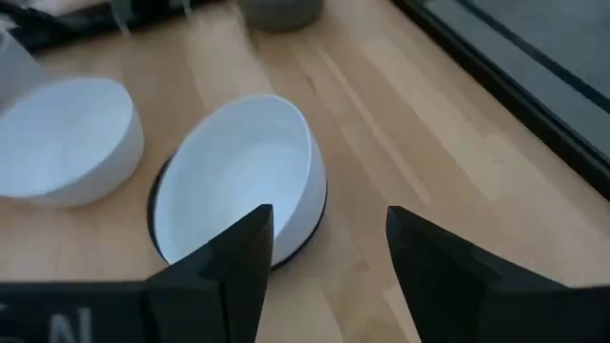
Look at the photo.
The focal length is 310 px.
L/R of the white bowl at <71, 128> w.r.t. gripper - Left
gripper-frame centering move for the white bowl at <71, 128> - Left by 12.1 inches and down by 1.1 inches
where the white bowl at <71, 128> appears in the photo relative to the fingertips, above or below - Above
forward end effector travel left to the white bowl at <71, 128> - 11.1 inches
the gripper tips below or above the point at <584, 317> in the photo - Above
